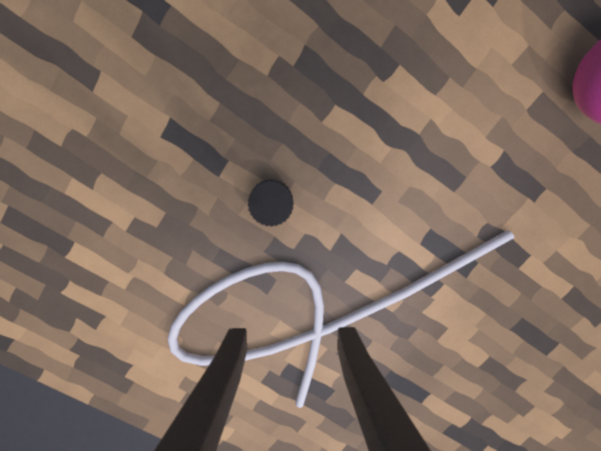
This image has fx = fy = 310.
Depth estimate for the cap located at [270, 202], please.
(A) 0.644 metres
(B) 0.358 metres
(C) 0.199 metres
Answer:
(C)
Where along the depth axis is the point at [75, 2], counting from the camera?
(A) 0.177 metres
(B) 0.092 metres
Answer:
(A)
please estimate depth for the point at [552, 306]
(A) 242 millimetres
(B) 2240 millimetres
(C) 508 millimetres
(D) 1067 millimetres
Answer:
(A)
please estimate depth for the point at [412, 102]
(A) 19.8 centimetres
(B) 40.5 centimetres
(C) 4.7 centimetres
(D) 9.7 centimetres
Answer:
(A)
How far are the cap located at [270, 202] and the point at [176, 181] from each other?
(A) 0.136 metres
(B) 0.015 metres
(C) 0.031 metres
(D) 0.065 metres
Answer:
(D)
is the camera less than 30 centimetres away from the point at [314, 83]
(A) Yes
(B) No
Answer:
(A)
